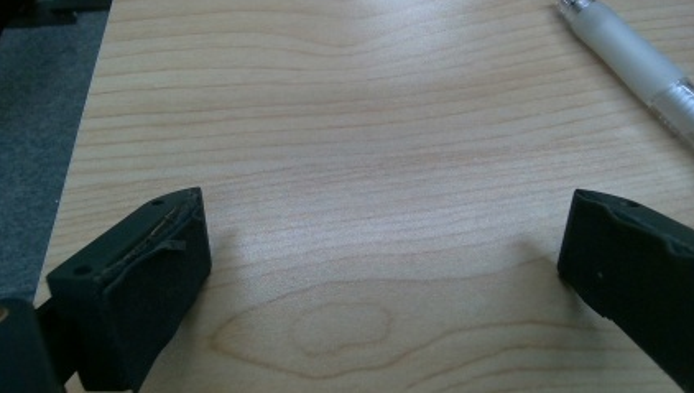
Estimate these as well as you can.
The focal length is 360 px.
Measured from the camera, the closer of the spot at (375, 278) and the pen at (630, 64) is the spot at (375, 278).
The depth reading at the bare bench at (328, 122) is 11.5 centimeters.
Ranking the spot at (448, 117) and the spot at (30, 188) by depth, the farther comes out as the spot at (30, 188).
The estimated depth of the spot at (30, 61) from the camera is 85.4 centimeters.
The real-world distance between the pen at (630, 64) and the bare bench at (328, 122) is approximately 10.0 centimeters.
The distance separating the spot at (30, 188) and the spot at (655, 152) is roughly 94.6 centimeters.
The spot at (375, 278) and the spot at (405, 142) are 4.4 centimeters apart.
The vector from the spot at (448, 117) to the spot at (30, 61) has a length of 112.6 centimeters.
